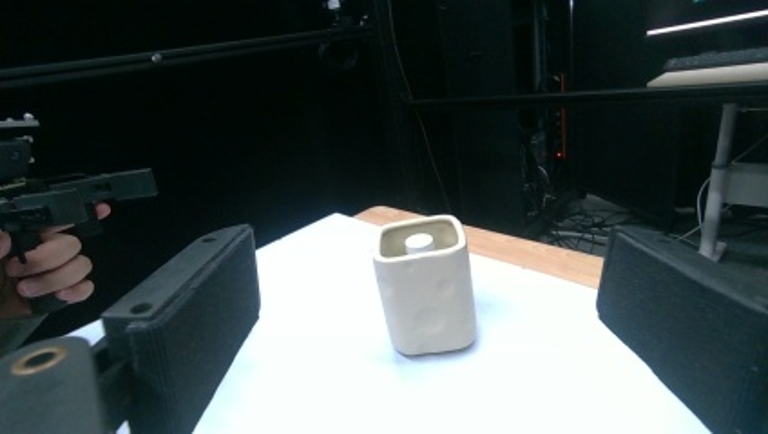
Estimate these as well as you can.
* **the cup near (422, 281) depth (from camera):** 33 centimeters
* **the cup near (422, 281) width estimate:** 8 centimeters
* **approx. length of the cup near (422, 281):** 13 centimeters
